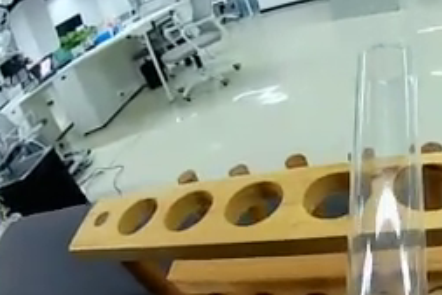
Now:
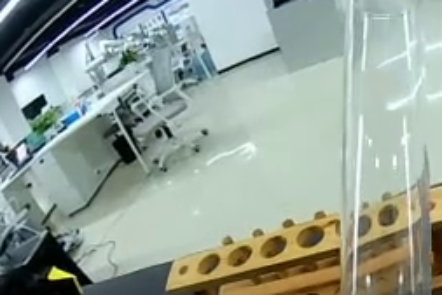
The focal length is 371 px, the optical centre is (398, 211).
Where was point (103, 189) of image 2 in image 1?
[123, 112]
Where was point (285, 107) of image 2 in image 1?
[324, 54]
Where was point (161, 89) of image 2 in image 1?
[197, 18]
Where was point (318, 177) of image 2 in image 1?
[347, 130]
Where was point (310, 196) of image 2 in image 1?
[334, 148]
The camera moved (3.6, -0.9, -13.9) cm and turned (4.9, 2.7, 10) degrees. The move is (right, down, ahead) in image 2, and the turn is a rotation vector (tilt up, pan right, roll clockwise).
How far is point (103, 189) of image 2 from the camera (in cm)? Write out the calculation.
In image 1: (123, 112)
Lens distortion: too large to triangulate
Depth ~ 275.5 cm
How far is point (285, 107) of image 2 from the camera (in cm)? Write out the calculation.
In image 1: (324, 54)
Lens distortion: too large to triangulate
Depth ~ 287.5 cm
